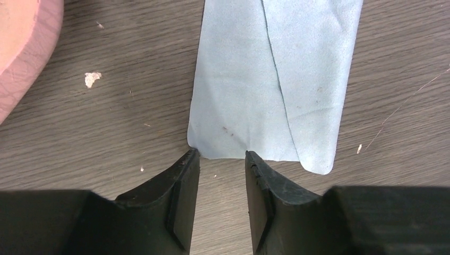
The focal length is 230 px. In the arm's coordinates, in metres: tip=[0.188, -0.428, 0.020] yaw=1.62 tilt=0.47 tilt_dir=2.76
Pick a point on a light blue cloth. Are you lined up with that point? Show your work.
Light blue cloth: at (277, 43)
Going straight down, the gripper lands at: (219, 152)
Gap right in the picture ≈ 0.032 m
Gap up in the picture ≈ 0.068 m
Picture right, in the arm's axes = (cos(yaw), sin(yaw)) = (cos(1.62), sin(1.62)) = (-0.049, 0.999)
Picture up, in the arm's axes = (-sin(yaw), cos(yaw)) = (-0.999, -0.049)
Move = gap right · picture right + gap up · picture up = 0.032 · (-0.049, 0.999) + 0.068 · (-0.999, -0.049) = (-0.070, 0.029) m
New position = tip + move = (0.188, -0.428) + (-0.070, 0.029) = (0.118, -0.399) m
Length of the move = √((-0.070)² + 0.029²) = 0.076 m
Lined up (within 0.02 m)? 0.076 ≥ 0.02, so no
